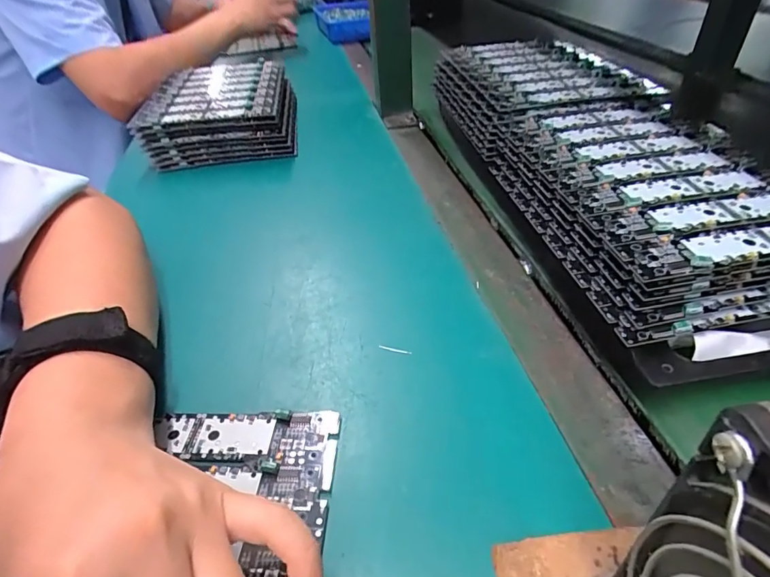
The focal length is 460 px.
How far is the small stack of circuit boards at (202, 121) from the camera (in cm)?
55.2
